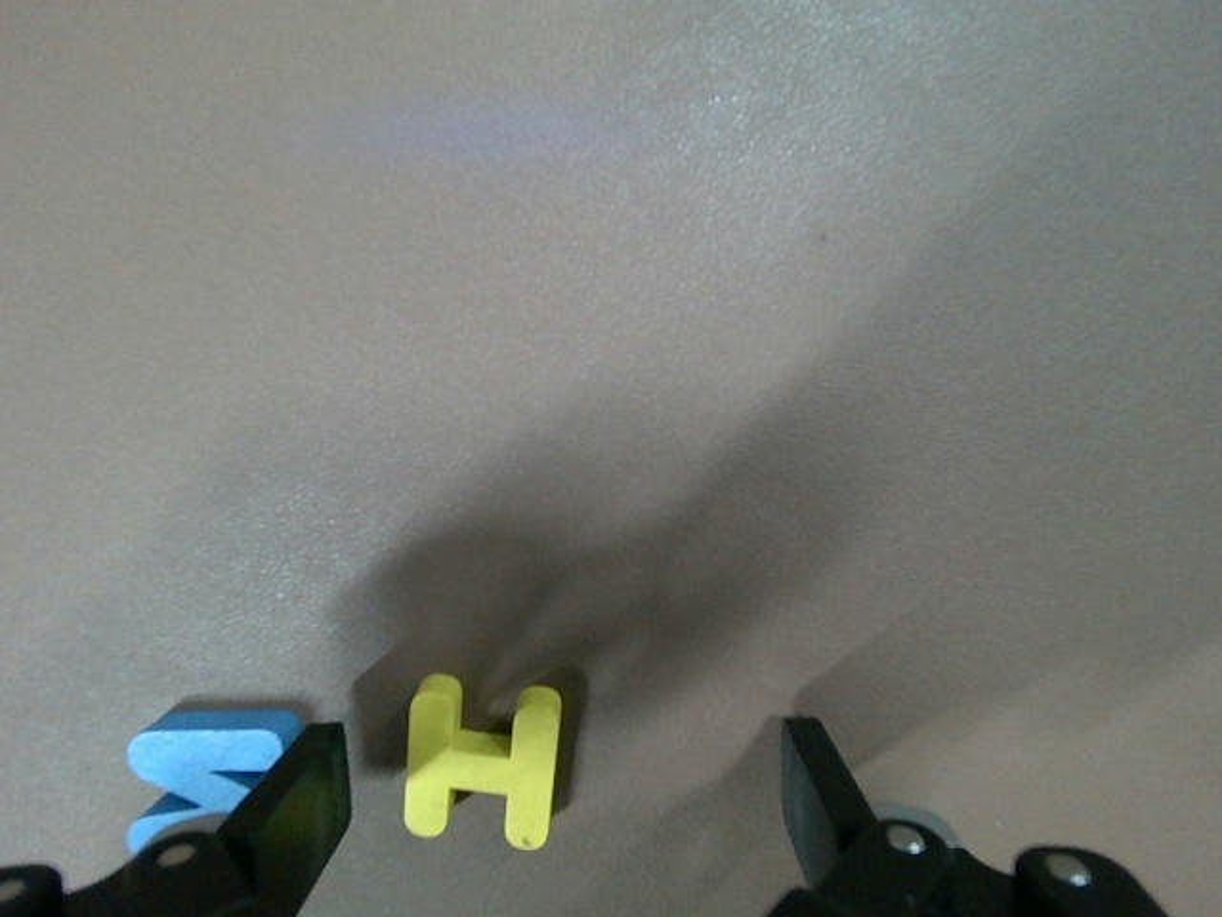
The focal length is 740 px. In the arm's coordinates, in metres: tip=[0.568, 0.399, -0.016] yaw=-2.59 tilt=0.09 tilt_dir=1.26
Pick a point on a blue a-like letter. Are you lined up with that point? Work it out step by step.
Blue a-like letter: pixel (205, 755)
Spot straight below the gripper: (566, 730)
Gap right in the picture ≈ -0.070 m
Gap up in the picture ≈ 0.005 m, after correcting for the viewing angle (in raw pixels, the point is below the landing spot)
Picture right, in the arm's axes = (cos(yaw), sin(yaw)) = (cos(-2.59), sin(-2.59)) = (-0.852, -0.524)
Picture up, in the arm's axes = (-sin(yaw), cos(yaw)) = (0.524, -0.852)
Move = gap right * picture right + gap up * picture up = -0.070 * (-0.852, -0.524) + 0.005 * (0.524, -0.852) = (0.062, 0.032) m
New position = tip + move = (0.568, 0.399) + (0.062, 0.032) = (0.630, 0.431) m
Length of the move = sqrt(0.062^2 + 0.032^2) = 0.070 m
Lined up (within 0.02 m)? 0.070 >= 0.02, so no
